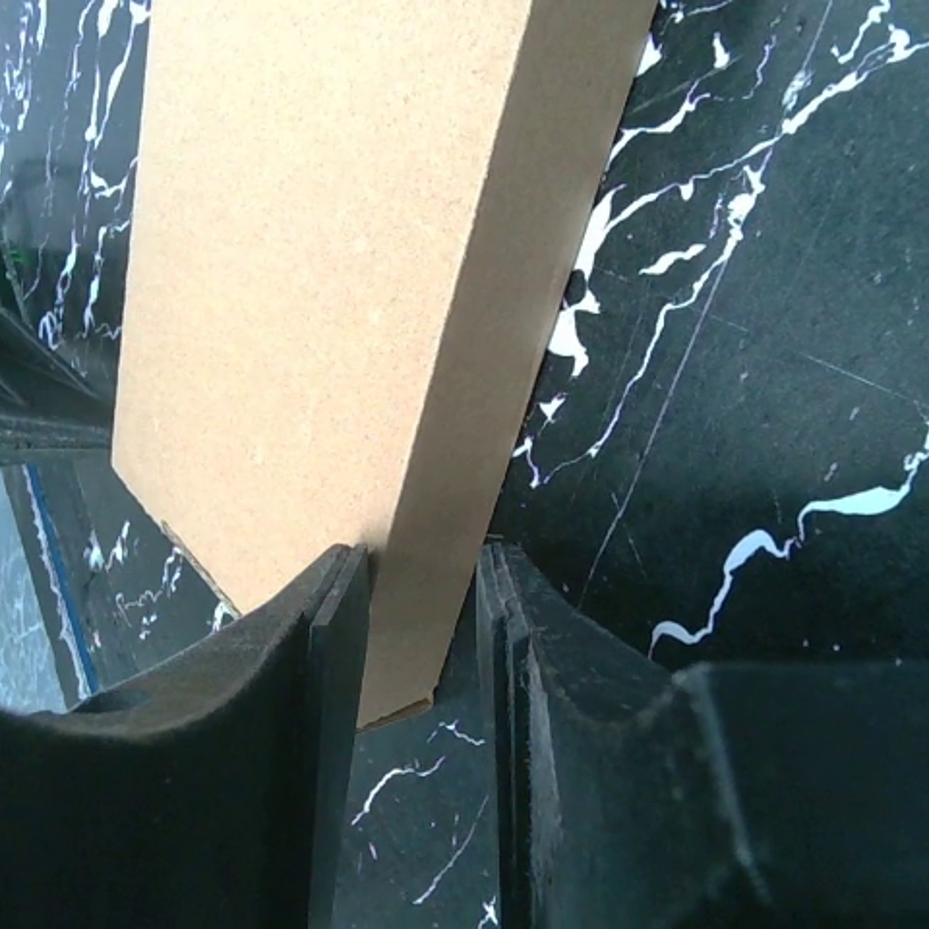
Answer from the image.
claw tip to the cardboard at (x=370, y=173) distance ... 7.2 centimeters
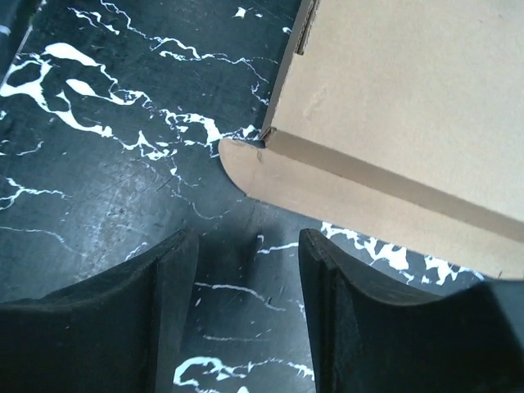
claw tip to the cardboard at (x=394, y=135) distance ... 9.4 centimeters
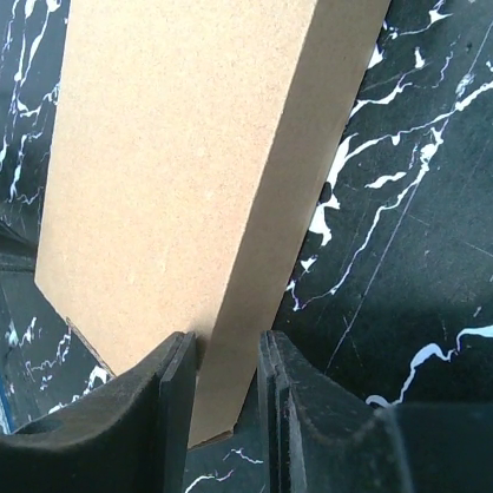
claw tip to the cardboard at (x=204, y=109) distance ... 7.1 centimeters
